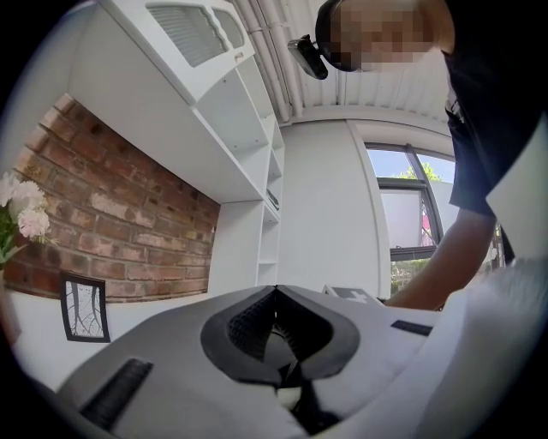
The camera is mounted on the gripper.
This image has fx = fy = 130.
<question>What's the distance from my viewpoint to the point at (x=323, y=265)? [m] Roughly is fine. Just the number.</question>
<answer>0.97</answer>
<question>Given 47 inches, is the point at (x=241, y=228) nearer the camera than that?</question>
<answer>Yep</answer>
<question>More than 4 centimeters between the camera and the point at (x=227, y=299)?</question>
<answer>Yep</answer>
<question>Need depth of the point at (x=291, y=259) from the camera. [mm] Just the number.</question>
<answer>1048</answer>
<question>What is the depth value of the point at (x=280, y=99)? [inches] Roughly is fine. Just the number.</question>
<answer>43</answer>
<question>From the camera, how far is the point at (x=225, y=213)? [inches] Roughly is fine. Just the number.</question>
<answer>23</answer>
